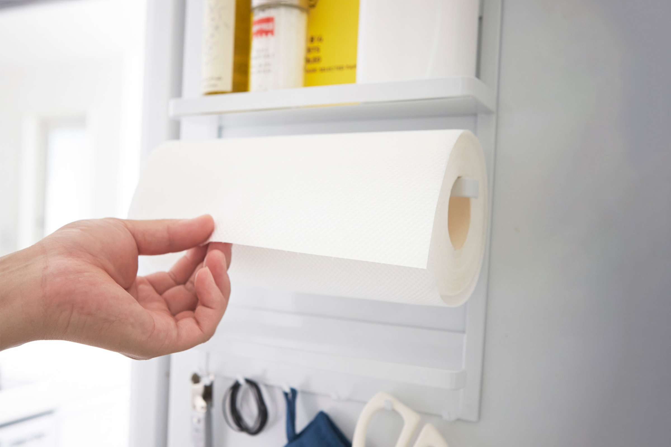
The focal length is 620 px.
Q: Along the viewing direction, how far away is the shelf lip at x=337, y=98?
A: Maybe 0.427 metres.
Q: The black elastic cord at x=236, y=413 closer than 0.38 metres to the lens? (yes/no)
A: no
